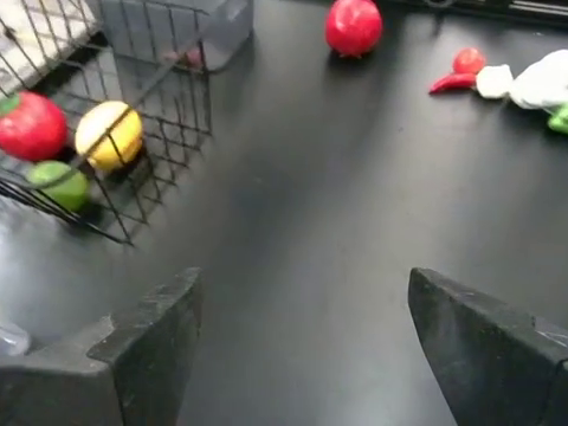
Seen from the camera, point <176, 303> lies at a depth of 8.1 cm.
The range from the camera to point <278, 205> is 36.6 cm.
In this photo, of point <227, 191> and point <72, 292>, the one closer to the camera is point <72, 292>.
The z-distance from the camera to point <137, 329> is 6.7 cm.
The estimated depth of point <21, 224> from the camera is 36.5 cm.
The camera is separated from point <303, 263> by 33.0 cm.
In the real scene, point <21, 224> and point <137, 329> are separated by 37.6 cm, point to point.
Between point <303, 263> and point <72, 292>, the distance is 19.9 cm.
